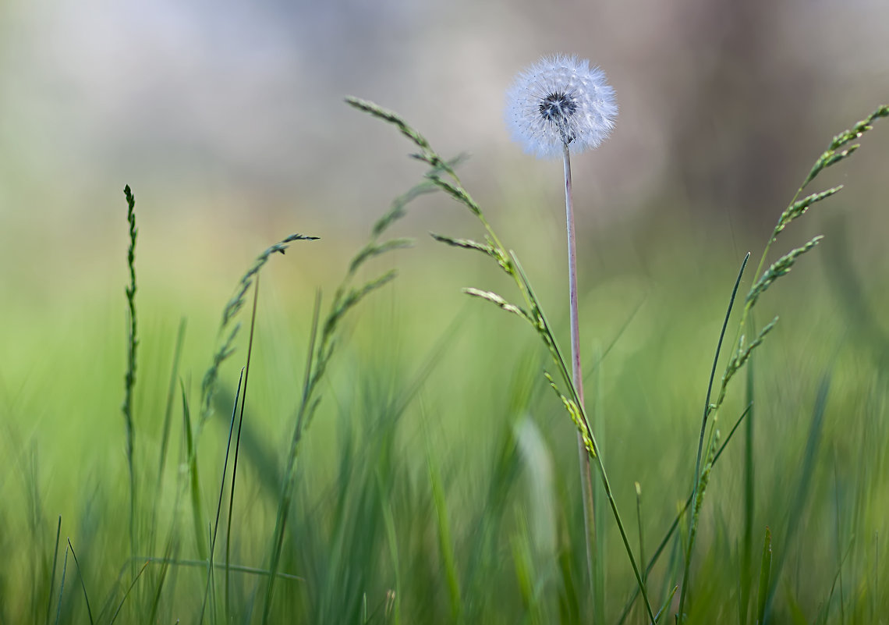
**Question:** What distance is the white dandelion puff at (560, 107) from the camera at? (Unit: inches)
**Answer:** 14.4in.

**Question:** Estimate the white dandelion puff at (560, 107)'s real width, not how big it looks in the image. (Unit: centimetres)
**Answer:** 4.6cm.

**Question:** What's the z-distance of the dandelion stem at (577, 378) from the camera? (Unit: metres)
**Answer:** 0.339m.

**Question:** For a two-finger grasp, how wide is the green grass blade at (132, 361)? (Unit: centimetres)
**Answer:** 0.3cm.

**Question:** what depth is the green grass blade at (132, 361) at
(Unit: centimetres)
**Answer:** 37.6cm.

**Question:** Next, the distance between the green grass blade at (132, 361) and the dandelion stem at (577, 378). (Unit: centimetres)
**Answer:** 18.8cm.

